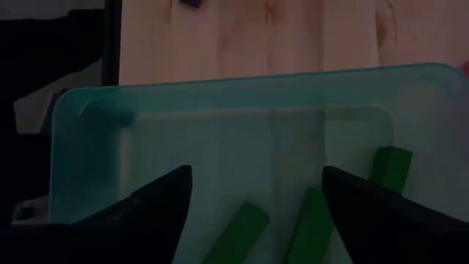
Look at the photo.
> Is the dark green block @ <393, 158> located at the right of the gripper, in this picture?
Yep.
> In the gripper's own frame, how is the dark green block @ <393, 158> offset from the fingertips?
Right 102 mm, down 20 mm, forward 57 mm.
